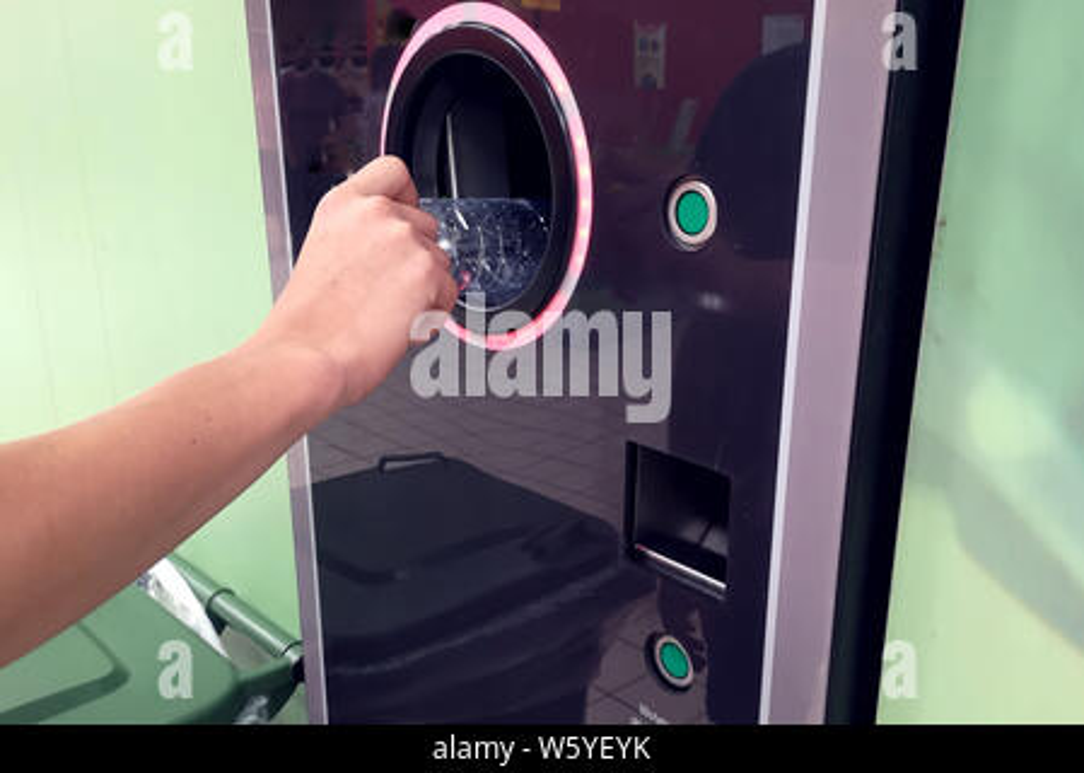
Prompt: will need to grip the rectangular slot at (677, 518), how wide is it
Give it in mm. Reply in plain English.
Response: I'd estimate 72 millimeters.

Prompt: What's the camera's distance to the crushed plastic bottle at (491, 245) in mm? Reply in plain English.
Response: About 1038 millimeters from the camera.

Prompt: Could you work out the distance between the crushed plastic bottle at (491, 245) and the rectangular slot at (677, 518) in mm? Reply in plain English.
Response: I get 228 millimeters.

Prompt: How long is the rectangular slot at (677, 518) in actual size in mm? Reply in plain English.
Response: 110 millimeters end to end.

